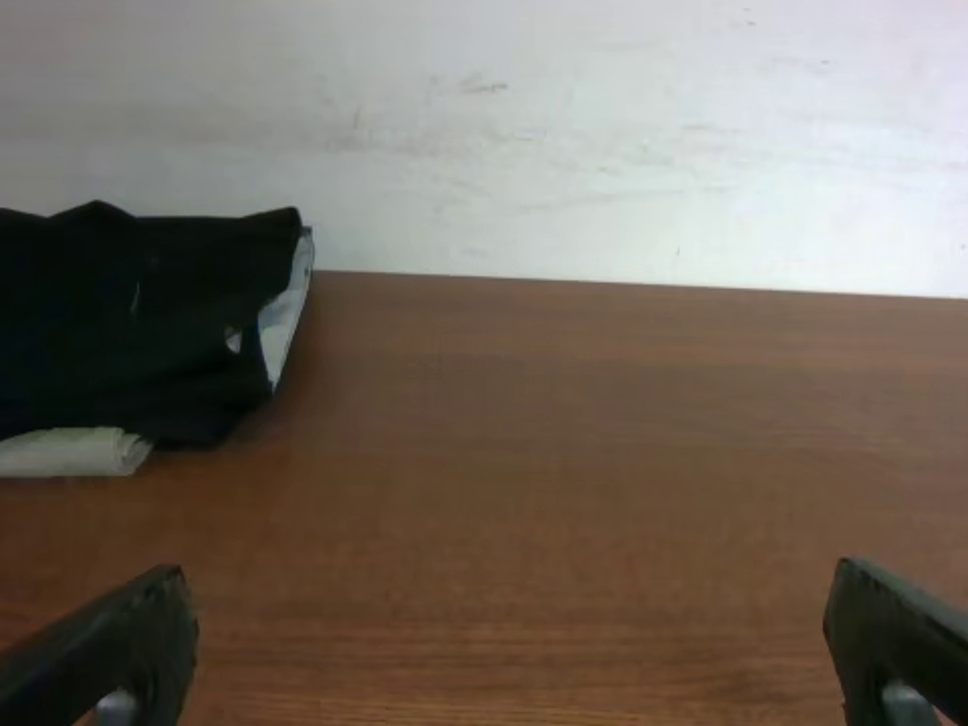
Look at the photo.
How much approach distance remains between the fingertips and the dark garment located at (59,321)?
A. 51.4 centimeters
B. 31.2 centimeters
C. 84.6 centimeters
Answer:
B
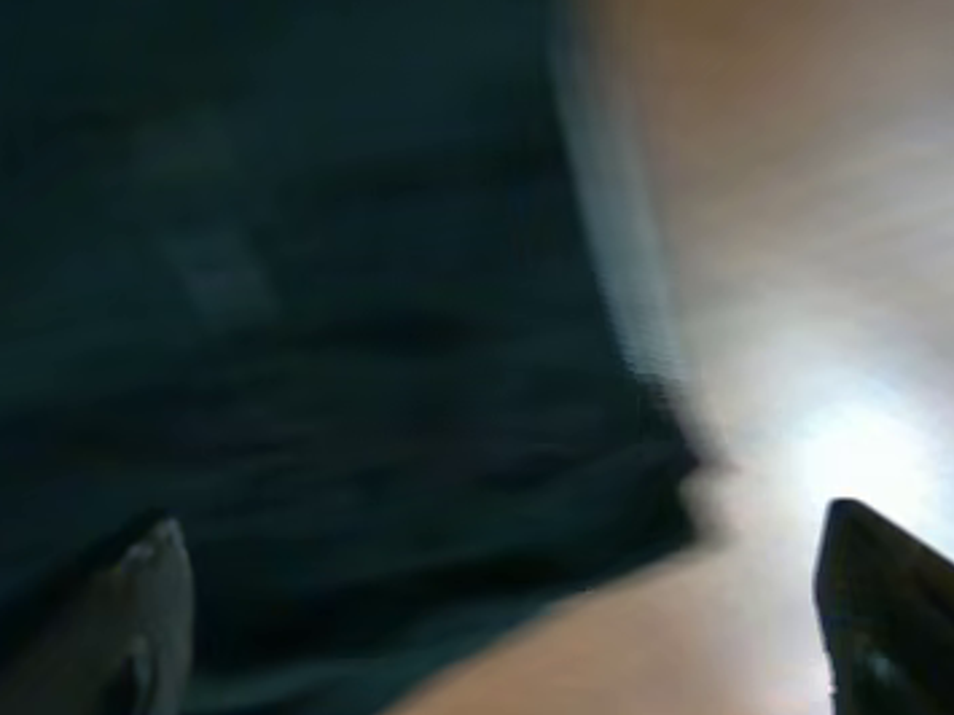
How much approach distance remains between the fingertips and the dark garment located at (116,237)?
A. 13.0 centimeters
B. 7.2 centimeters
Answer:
A
